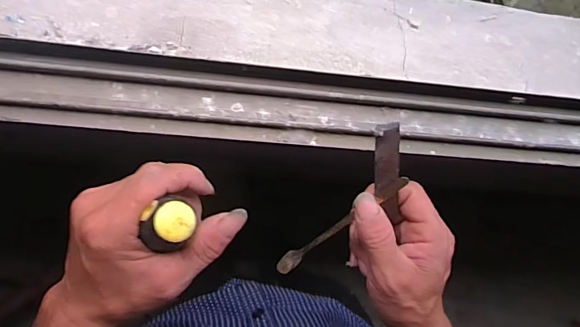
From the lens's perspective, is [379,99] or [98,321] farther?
[379,99]

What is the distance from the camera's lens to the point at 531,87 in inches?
17.17

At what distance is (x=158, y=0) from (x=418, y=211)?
0.941ft

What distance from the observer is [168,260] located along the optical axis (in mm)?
276

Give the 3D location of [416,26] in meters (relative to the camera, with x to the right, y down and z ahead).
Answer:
(0.125, -0.134, 0.428)

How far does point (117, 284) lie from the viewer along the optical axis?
0.882ft

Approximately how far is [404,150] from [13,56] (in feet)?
1.13

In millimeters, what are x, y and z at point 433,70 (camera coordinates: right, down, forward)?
(140, -91, 426)

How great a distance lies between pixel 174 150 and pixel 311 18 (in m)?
0.54

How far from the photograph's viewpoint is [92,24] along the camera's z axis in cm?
37.6

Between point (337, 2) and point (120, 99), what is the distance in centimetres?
21.9

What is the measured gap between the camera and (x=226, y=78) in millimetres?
386

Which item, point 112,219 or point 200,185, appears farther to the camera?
point 200,185

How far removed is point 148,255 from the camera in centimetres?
27.1

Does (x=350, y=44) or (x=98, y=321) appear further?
(x=350, y=44)

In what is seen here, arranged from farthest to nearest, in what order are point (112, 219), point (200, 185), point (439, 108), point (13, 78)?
1. point (439, 108)
2. point (13, 78)
3. point (200, 185)
4. point (112, 219)

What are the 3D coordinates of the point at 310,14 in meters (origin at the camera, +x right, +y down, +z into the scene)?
(0.020, -0.141, 0.412)

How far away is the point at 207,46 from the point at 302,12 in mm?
95

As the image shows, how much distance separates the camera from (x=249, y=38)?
0.40 m

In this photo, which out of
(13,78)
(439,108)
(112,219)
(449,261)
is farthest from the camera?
(439,108)

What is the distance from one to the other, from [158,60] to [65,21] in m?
0.09

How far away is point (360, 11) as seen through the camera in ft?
1.38

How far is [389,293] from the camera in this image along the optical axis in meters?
0.32
